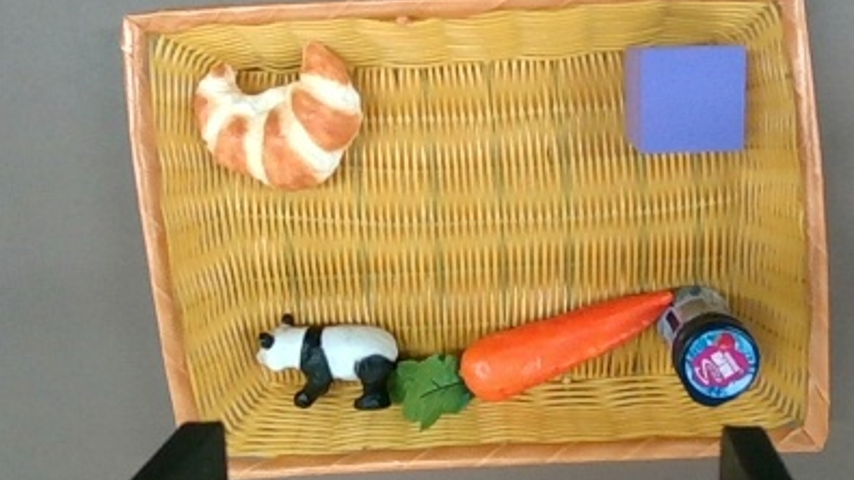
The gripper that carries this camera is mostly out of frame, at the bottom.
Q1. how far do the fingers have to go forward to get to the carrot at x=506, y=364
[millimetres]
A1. 357

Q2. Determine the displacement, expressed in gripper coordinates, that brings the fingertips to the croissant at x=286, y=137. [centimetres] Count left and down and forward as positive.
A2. 13.3, -4.5, 33.9

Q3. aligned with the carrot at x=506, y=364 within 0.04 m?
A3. nope

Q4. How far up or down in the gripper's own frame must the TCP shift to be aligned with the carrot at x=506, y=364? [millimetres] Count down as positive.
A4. 99

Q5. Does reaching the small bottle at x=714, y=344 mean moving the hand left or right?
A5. right

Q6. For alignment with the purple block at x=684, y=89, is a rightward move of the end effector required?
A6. yep

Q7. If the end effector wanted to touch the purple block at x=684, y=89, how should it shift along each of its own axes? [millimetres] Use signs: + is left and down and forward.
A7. -100, -74, 324

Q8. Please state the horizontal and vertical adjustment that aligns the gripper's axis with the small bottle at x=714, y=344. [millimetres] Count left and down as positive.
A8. -116, 70

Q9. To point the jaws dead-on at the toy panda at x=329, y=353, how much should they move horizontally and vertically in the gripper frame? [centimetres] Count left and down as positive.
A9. 11.4, 9.3

